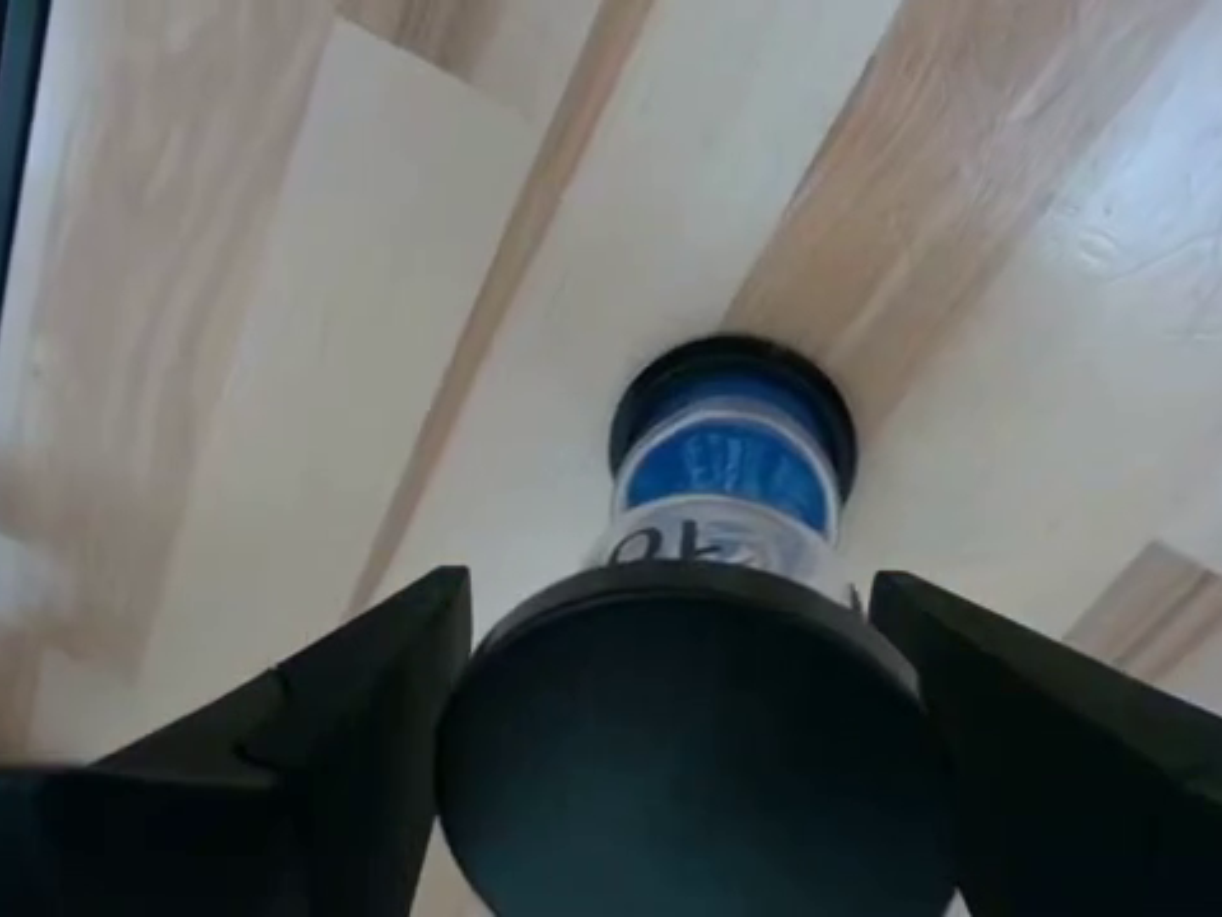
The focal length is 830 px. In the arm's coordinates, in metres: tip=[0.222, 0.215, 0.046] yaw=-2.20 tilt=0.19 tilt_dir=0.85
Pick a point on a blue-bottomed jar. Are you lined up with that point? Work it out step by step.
Blue-bottomed jar: at (729, 472)
Spot straight below the gripper: (674, 605)
Offset right in the picture ≈ 0.005 m
Offset up in the picture ≈ 0.011 m
Picture right, in the arm's axes = (cos(yaw), sin(yaw)) = (cos(-2.20), sin(-2.20)) = (-0.589, -0.808)
Picture up, in the arm's axes = (-sin(yaw), cos(yaw)) = (0.808, -0.589)
Move = offset right * picture right + offset up * picture up = 0.005 * (-0.589, -0.808) + 0.011 * (0.808, -0.589) = (0.006, -0.011) m
New position = tip + move = (0.222, 0.215) + (0.006, -0.011) = (0.228, 0.204) m
Distance to move = sqrt(0.006^2 + (-0.011)^2) = 0.013 m
Lined up (within 0.02 m)? 0.013 < 0.02, so yes
